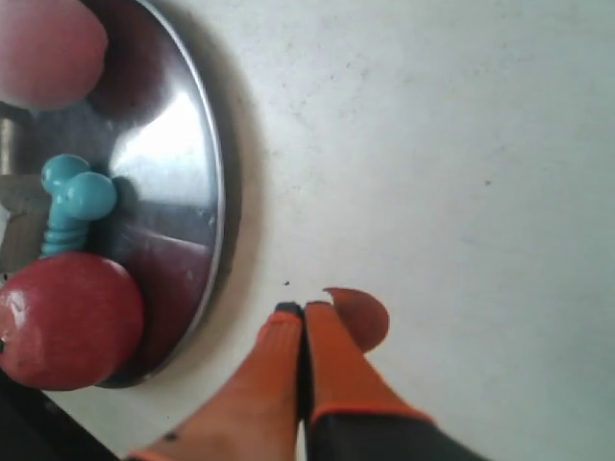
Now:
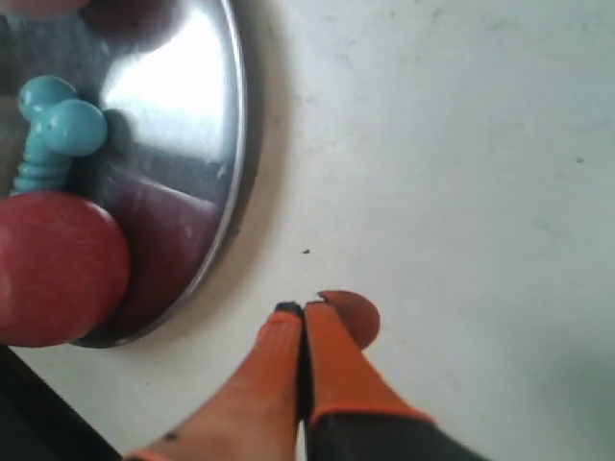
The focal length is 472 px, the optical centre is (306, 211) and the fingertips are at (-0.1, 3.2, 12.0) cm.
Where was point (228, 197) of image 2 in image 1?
[216, 239]
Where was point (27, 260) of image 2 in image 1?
[53, 313]
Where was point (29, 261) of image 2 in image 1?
[55, 314]
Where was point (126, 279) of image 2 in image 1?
[141, 323]
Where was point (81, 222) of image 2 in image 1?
[97, 276]
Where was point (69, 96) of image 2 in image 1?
[83, 169]
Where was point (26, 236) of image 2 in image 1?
[51, 293]
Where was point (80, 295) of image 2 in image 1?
[100, 340]
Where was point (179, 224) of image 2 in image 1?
[181, 269]
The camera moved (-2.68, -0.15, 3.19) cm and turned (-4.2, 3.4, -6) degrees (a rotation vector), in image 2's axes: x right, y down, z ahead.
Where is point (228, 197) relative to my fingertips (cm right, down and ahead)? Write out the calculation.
In image 1: (216, 239)
Lens distortion: small
Corrected for the turn = (216, 239) rotated by (4.2, -3.4, 6) degrees = (186, 193)
Shift in x = 186 − 228 = -42 px
Pixels from centre = 186 − 306 = -120 px
Depth = (focal length × move right − pixels from centre × move ahead) / shift = (472 × (-2.68) − (-120) × 3.19) / (-42) = (-1264.96 − (-382.8)) / (-42) = -882.16 / (-42) = 21.0 cm
Right of the camera = (x − centre x) × depth / focal length = (228 − 306) × 21.0 / 472 = -3.5 cm
Down from the camera = (y − centre y) × depth / focal length = (197 − 211) × 21.0 / 472 = -0.6 cm
From the fingertips = (right, down, depth) − fingertips = (-3.5, -0.6, 21.0) − (-0.1, 3.2, 12.0) = (-3.4, -3.8, 9.0) cm
Between the fingers? no
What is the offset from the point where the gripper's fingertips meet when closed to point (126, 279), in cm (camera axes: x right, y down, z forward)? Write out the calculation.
In image 1: (141, 323)
Lens distortion: small
Corrected for the turn = (141, 323) rotated by (4.2, -3.4, 6) degrees = (102, 270)
Shift in x = 102 − 126 = -24 px
Pixels from centre = 102 − 306 = -204 px
Depth = (focal length × move right − pixels from centre × move ahead) / shift = (472 × (-2.68) − (-204) × 3.19) / (-24) = (-1264.96 − (-650.76)) / (-24) = -614.2 / (-24) = 25.6 cm
Right of the camera = (x − centre x) × depth / focal length = (126 − 306) × 25.6 / 472 = -9.8 cm
Down from the camera = (y − centre y) × depth / focal length = (279 − 211) × 25.6 / 472 = 3.7 cm
From the fingertips = (right, down, depth) − fingertips = (-9.8, 3.7, 25.6) − (-0.1, 3.2, 12.0) = (-9.7, 0.5, 13.6) cm
Between the fingers? no
